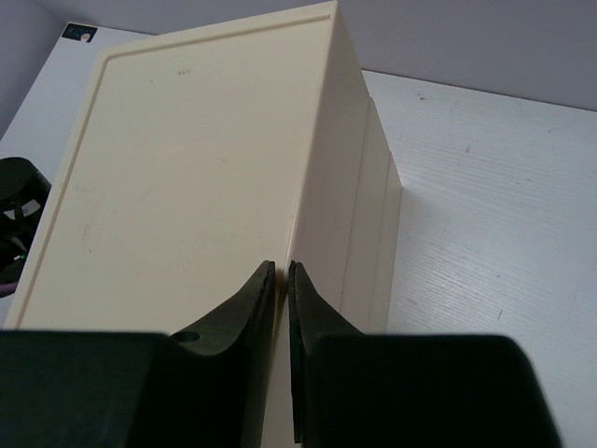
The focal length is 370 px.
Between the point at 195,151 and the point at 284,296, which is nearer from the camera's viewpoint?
the point at 284,296

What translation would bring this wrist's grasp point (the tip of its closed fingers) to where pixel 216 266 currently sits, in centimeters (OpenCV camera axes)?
(-3.0, 0.0, 1.3)

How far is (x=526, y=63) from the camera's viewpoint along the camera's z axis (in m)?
0.321

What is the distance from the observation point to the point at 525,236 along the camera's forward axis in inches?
12.93

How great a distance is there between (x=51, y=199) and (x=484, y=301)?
1.135 ft

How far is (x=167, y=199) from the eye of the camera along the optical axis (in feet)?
0.607

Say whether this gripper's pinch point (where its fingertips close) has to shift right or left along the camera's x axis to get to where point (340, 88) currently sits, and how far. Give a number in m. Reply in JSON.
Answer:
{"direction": "right", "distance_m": 0.027}

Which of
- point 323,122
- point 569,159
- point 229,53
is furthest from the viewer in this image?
point 569,159

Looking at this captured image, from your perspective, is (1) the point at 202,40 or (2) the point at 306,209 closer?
(2) the point at 306,209

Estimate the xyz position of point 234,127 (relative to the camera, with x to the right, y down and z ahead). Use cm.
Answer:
(-3.2, -5.0, 18.0)

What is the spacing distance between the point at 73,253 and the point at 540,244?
362mm

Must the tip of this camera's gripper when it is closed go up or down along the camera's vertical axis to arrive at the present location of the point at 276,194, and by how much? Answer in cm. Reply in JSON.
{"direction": "up", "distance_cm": 3.2}

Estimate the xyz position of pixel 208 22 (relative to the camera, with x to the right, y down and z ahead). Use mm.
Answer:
(-126, -289, 507)

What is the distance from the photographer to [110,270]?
0.614 feet

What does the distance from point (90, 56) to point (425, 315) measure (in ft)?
2.433

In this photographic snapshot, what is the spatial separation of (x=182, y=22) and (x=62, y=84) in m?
0.327

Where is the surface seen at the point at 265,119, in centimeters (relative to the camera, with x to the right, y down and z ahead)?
(-1.6, -5.3, 17.4)

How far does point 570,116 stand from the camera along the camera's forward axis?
1.118 ft

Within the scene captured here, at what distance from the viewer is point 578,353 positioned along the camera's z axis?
29.2 cm

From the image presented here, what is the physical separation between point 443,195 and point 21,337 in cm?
37.7

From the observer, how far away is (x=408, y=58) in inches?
15.28

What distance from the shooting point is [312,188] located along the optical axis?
6.41 inches

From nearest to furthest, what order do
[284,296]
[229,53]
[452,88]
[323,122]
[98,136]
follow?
[284,296], [323,122], [229,53], [98,136], [452,88]

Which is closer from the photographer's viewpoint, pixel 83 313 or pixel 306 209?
pixel 306 209

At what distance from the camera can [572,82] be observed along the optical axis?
1.044 feet

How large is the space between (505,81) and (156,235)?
0.355m

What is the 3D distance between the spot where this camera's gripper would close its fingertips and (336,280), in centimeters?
5.4
